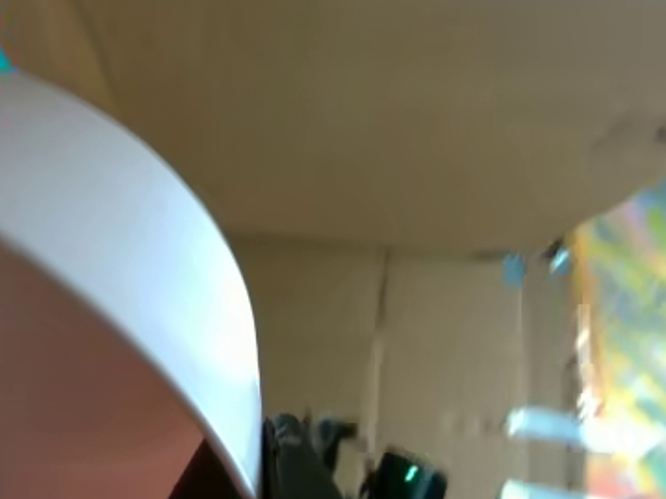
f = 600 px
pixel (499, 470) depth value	46.6 in.
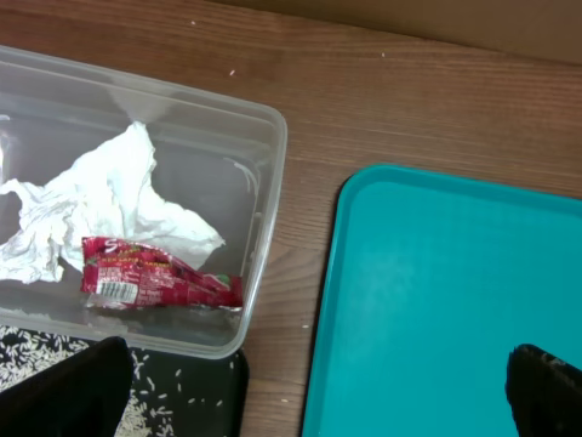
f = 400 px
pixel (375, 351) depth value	14.3 in.
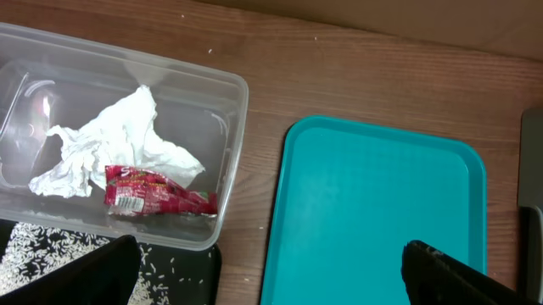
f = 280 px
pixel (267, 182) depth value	15.0 in.
